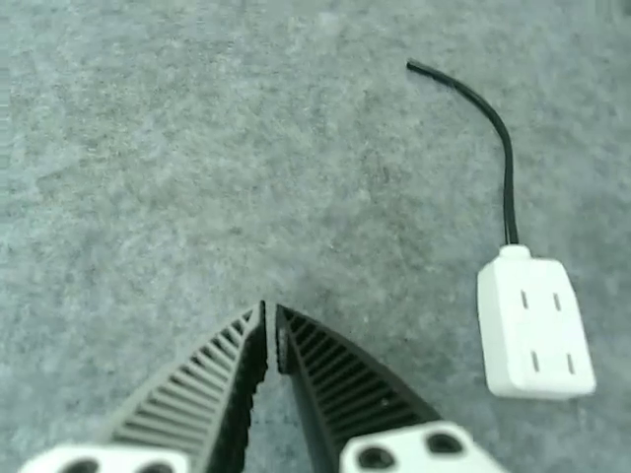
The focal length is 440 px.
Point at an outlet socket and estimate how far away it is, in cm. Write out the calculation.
Pixel: (534, 330)
Edges: (524, 247), (543, 398)
Size in pixels = √((543 - 524)² + (398 - 247)²) = 152 px
Actual size ≈ 5.7 cm
Distance = focal length × actual size / size in pixels = 440 × 5.7 / 152 = 16.5 cm
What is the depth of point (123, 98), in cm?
22.0
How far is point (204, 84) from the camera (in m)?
0.226
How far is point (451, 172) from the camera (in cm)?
20.4
